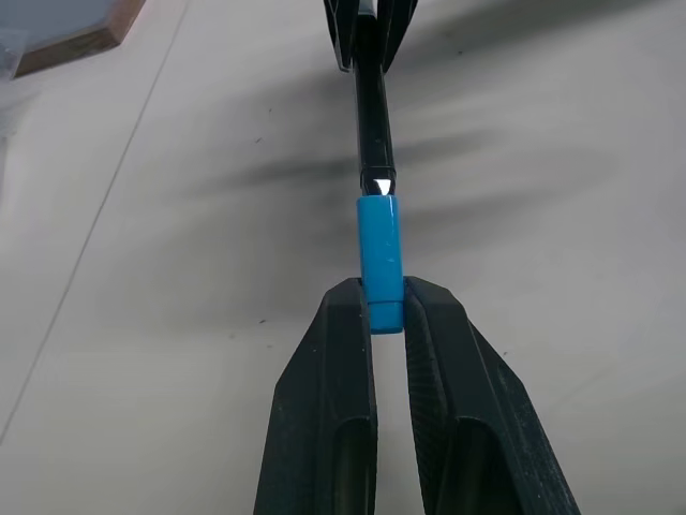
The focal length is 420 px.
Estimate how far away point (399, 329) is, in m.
0.096
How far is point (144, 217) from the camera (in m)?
0.240
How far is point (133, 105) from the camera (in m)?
0.317
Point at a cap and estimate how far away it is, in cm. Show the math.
Pixel: (379, 258)
Opposite edges: (377, 194), (385, 332)
Apparent span = √((385 - 377)² + (332 - 194)²) = 138 px
Real span ≈ 3.4 cm
Distance = focal length × real span / apparent span = 420 × 3.4 / 138 = 10.3 cm
